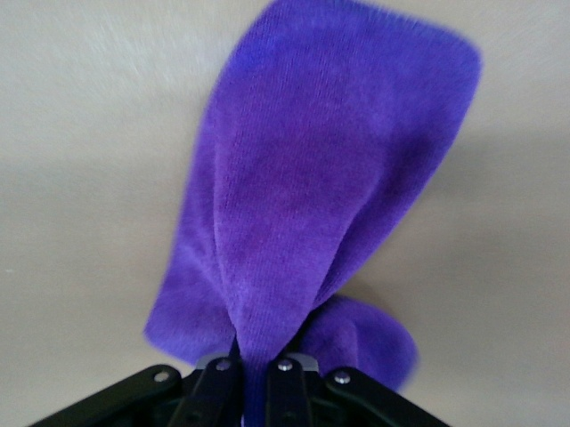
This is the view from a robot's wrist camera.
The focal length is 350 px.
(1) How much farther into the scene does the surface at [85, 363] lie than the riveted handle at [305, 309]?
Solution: I'd need a view that shows the riveted handle, and this one doesn't.
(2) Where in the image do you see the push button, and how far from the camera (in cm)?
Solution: This image doesn't seem to have a push button in it.
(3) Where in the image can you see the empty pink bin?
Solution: I can't answer that: there isn't an empty pink bin in the photo.
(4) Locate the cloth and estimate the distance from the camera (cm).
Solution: [303, 178], 14.9 centimetres
